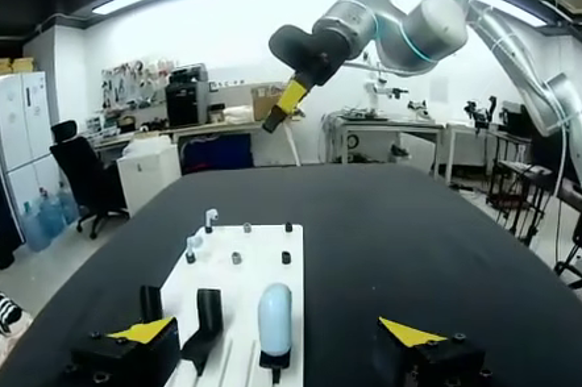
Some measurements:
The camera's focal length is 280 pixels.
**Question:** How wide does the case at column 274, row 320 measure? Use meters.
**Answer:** Looks like 0.022 m.

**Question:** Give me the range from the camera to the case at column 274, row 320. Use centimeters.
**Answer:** 17.8 cm.

